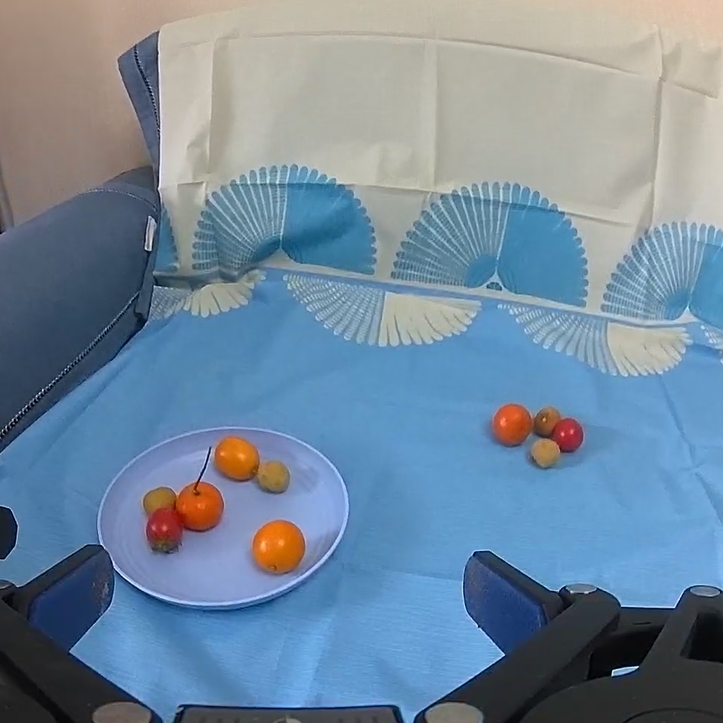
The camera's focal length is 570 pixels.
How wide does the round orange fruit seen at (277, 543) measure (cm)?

3.6 cm

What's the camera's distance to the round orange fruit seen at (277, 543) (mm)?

375 mm

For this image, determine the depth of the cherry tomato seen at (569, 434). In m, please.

0.462 m

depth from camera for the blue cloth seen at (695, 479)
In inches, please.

16.5 in

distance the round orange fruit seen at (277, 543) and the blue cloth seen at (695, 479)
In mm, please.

382 mm

